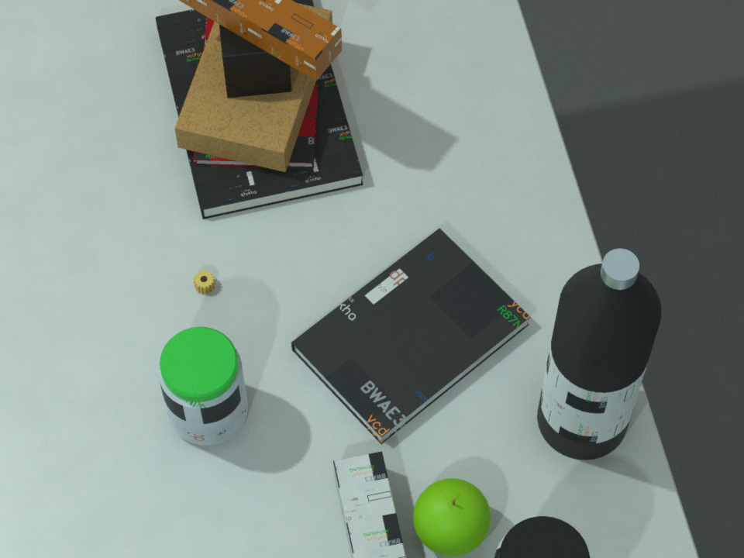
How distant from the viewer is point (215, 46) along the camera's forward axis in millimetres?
1908

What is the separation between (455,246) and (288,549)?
35.3cm

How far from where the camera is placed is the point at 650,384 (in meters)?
2.62

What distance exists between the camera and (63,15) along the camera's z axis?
2011mm

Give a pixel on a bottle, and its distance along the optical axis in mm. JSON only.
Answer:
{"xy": [597, 356], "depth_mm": 1570}

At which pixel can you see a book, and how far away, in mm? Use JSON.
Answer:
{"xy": [410, 335], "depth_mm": 1809}

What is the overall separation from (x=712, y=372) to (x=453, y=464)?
0.96m

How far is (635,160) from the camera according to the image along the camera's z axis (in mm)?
2797

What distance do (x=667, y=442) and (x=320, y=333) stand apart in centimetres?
91.5

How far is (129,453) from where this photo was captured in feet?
5.81

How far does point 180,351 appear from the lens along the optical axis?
169.6 cm

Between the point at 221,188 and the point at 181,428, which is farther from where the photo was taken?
the point at 221,188

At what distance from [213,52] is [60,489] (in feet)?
1.57

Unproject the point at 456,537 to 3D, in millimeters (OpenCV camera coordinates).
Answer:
(76, 234, 1672)

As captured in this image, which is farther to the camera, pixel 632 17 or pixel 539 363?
pixel 632 17

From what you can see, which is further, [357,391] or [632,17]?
[632,17]

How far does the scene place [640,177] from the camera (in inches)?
109.53

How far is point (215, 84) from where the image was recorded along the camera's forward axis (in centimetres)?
188.6

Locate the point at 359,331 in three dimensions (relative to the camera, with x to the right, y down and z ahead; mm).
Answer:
(-13, 51, 1811)
